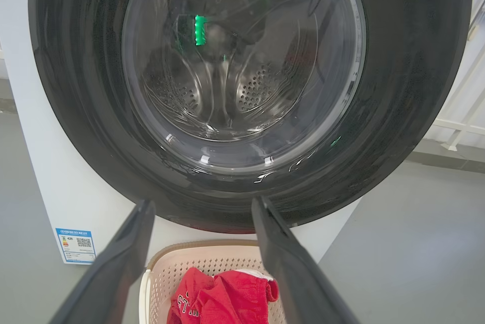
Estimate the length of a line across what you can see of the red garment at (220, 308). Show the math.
Physical span ≈ 16.4 cm
Edges: (171, 306), (268, 310)
Span in the image = √((268 - 171)² + (310 - 306)²) = 97 px
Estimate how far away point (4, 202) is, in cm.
60.8
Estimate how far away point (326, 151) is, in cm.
35.4
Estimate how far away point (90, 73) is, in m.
0.282
